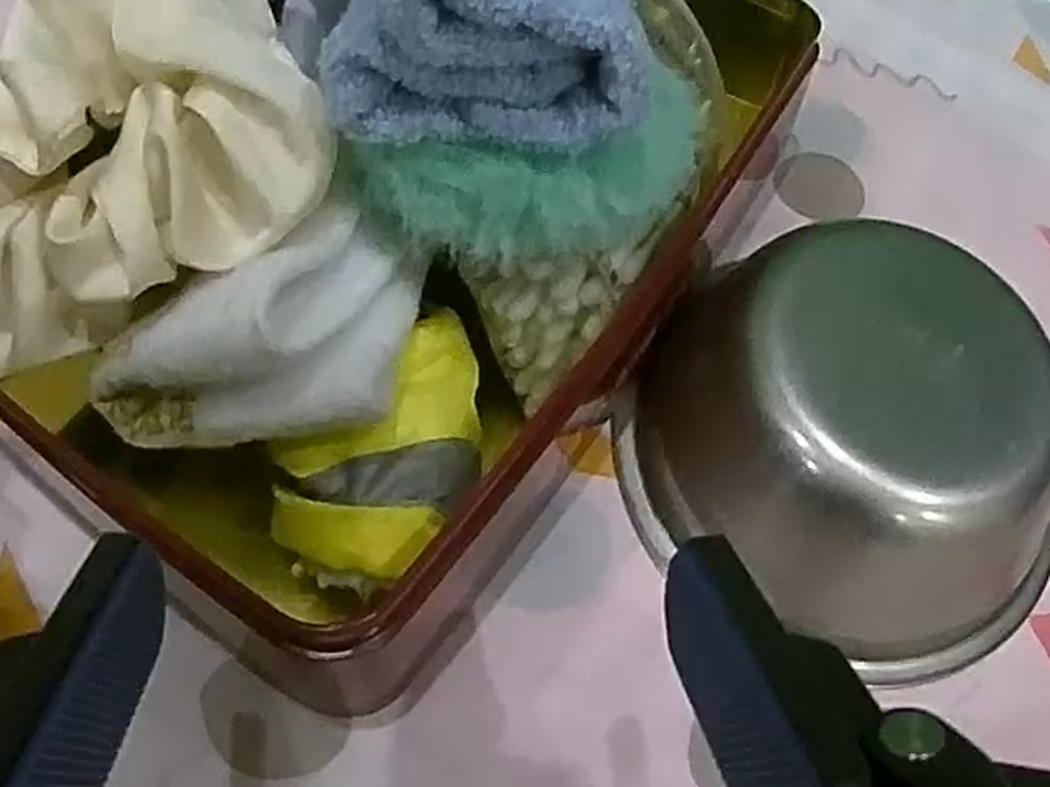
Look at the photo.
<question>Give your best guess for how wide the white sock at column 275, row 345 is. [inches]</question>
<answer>It's about 1.4 in across.</answer>
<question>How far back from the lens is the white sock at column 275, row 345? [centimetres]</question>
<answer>Around 16.4 cm.</answer>
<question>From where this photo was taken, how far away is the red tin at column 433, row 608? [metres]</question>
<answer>That's 0.161 m.</answer>
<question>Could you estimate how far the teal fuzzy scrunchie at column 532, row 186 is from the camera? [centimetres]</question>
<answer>It's 17.2 cm away.</answer>
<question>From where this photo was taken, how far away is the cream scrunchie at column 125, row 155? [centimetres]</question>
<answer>It's 17.3 cm away.</answer>
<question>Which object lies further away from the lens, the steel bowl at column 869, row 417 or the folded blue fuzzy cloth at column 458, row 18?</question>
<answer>the steel bowl</answer>
